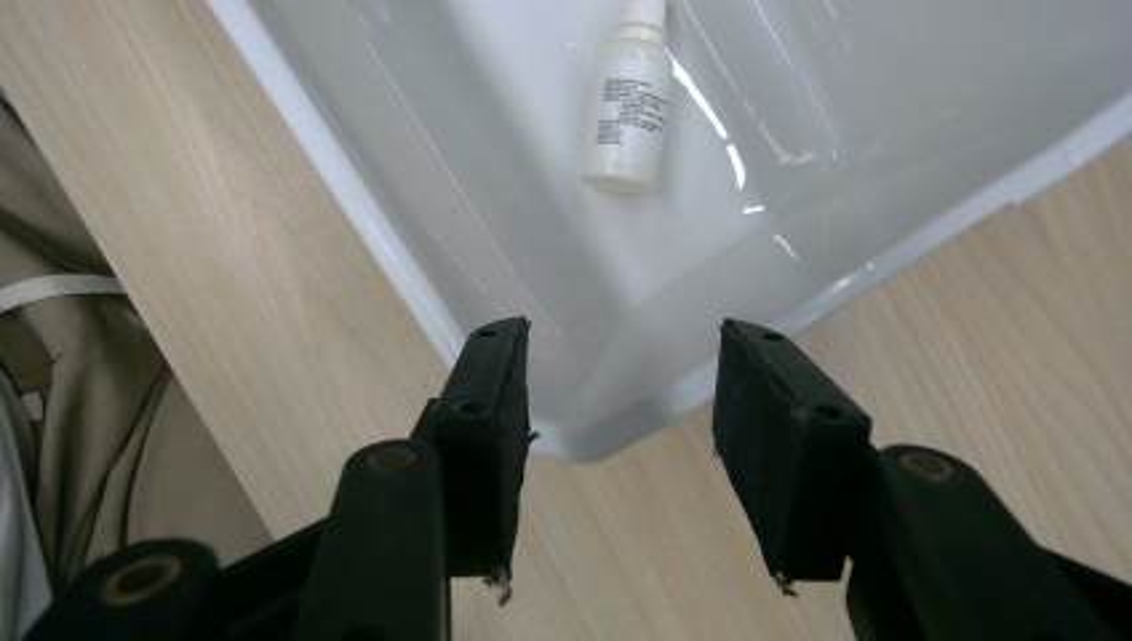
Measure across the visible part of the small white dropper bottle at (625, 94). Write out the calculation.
Actual size ≈ 2.9 cm
Opposite edges: (595, 89), (669, 102)
Size in pixels = √((669 - 595)² + (102 - 89)²) = 75 px
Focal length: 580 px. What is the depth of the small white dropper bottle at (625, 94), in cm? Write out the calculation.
Distance from the camera = focal length · actual size / size in pixels = 580 · 2.9 / 75 = 22.4 cm
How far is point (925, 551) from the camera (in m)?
0.056
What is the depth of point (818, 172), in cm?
25.6
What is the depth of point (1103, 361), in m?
0.271
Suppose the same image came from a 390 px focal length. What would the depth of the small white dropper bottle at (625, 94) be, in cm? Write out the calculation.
Distance from the camera = focal length · actual size / size in pixels = 390 · 2.9 / 75 = 15.1 cm
